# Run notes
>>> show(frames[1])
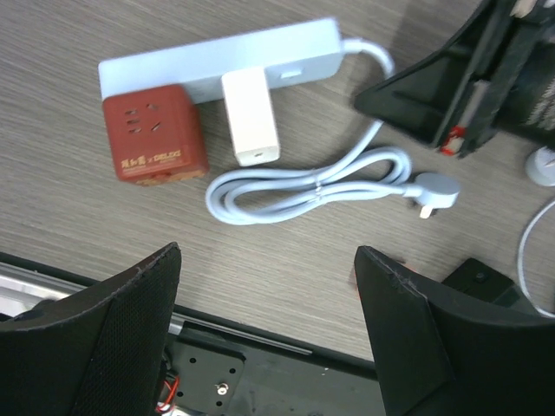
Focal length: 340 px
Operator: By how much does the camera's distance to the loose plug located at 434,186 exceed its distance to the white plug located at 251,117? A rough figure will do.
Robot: 63 mm
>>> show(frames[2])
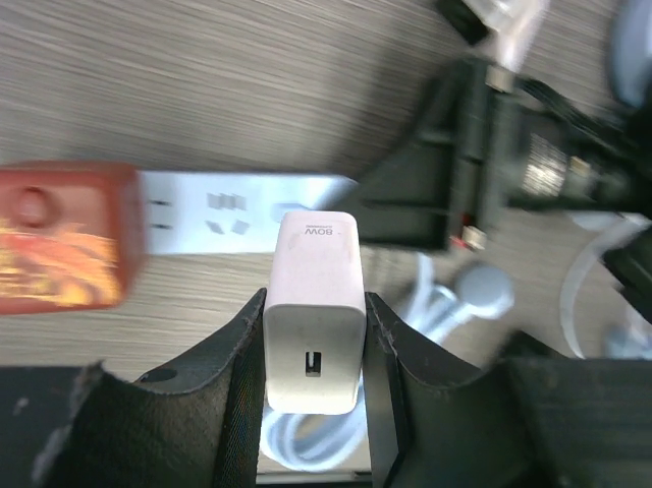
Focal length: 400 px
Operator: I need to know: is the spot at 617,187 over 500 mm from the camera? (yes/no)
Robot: no
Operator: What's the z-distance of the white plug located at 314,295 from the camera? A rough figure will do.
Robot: 117 mm
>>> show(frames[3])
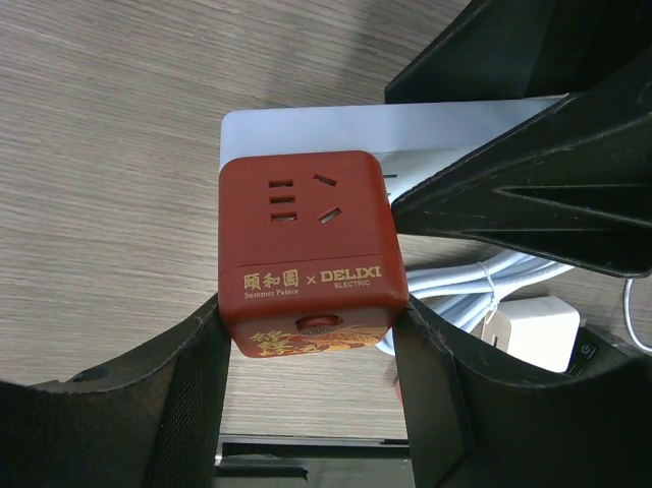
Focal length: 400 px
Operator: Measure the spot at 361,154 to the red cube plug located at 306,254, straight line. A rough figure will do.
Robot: 44 mm
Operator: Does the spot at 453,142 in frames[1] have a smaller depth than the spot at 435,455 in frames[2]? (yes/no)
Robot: no
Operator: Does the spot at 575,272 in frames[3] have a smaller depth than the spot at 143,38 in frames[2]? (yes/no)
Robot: no
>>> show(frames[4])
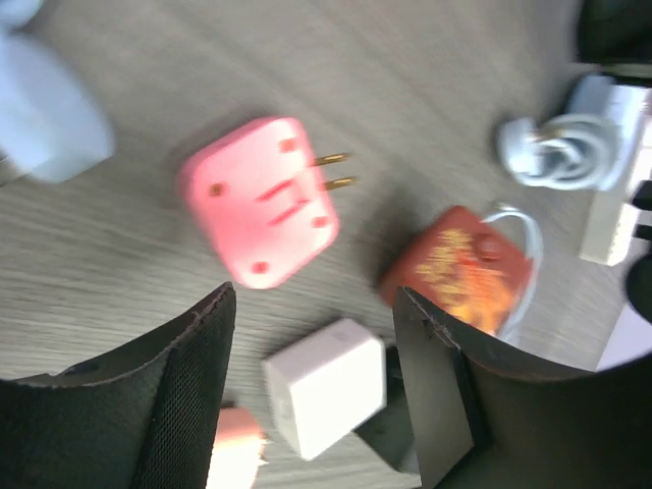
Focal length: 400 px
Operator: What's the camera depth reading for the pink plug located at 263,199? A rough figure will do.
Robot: 167 mm
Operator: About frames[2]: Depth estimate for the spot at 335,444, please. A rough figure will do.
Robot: 268 mm
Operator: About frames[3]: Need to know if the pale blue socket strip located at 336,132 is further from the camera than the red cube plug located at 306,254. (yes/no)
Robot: yes
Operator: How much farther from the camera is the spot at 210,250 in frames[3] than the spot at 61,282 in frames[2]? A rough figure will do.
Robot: 85 mm
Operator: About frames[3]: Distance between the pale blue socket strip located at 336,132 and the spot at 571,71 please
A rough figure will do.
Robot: 97 mm
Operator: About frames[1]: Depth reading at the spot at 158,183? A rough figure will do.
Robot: 265 mm
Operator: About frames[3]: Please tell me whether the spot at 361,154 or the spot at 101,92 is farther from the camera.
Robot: the spot at 101,92
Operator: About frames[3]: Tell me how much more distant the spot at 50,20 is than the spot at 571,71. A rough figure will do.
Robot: 26 mm
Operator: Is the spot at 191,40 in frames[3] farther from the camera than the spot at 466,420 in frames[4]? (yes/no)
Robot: yes
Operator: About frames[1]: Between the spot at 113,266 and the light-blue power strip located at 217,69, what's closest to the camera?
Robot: the light-blue power strip located at 217,69
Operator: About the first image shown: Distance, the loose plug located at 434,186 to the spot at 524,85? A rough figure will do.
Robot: 112 mm
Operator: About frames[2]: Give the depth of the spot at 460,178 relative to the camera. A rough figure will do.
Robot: 205 mm
